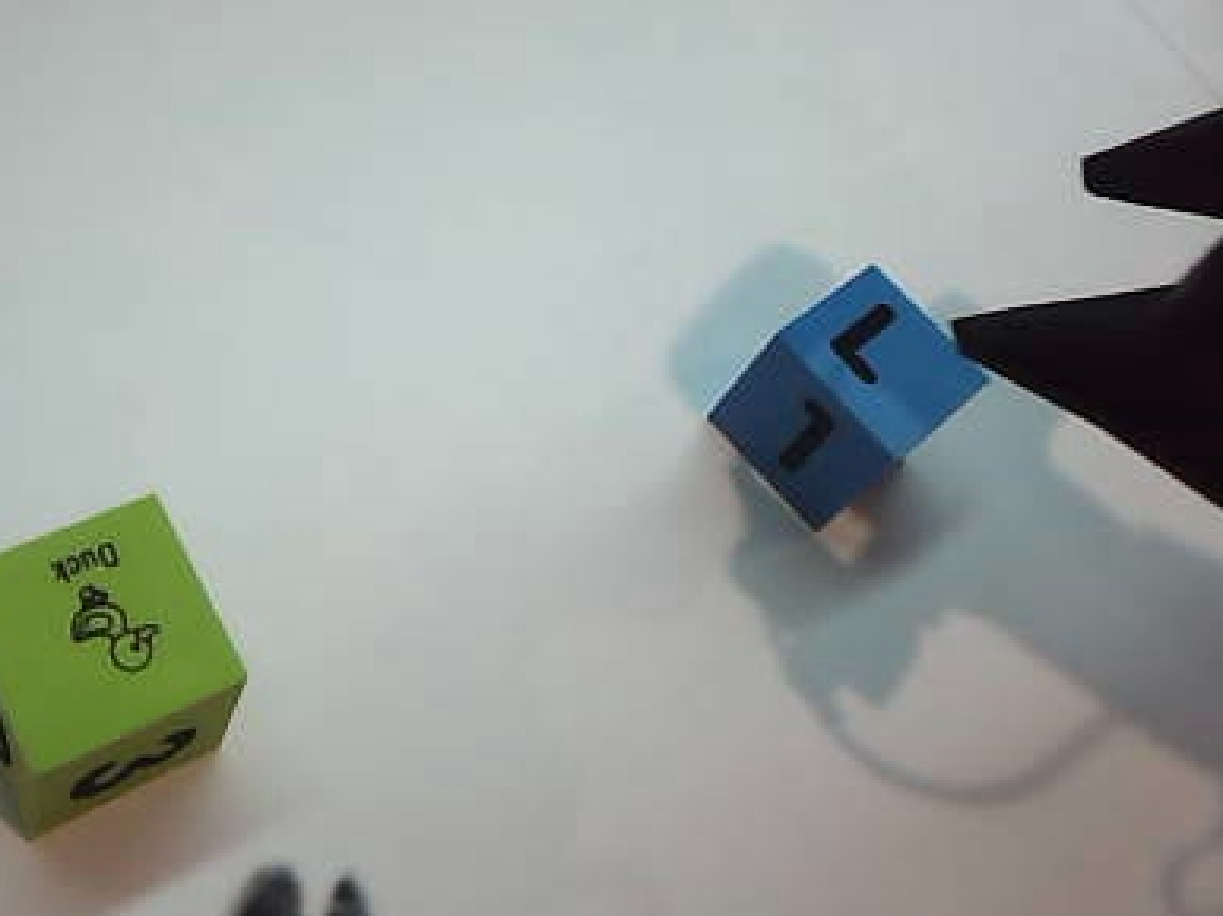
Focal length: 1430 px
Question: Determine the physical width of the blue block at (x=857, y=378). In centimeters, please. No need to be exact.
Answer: Maybe 5 cm.

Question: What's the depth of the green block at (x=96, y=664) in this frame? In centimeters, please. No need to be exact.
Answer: The camera is 32 cm from the green block at (x=96, y=664).

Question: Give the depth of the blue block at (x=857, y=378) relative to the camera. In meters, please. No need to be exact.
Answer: 0.42 m.

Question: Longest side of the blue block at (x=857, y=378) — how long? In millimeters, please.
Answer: around 70 mm

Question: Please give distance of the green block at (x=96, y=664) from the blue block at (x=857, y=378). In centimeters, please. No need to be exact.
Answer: Looks like 23 cm.

